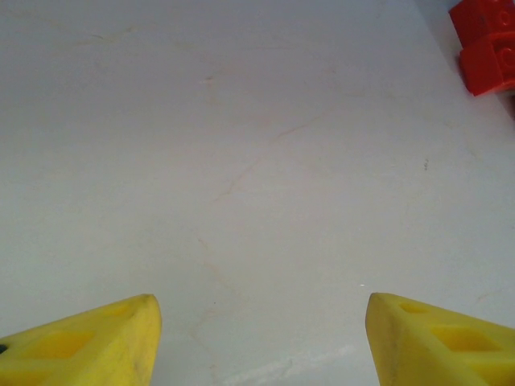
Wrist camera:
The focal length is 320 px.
Prompt: Along the approach axis only, how far from the fingertips to the red lego brick at pixel (487, 60) in mm? Roughly is fine. Leave out the unit.
Response: 137

Prompt: What left-right shift would put the TCP in line with the red lego brick at pixel (487, 60) in mm? Roughly is fine.
Response: 136 to the right

Prompt: Is moving up or moving down in the wrist cam view what aims the gripper at the red lego brick at pixel (487, 60)?
Response: up

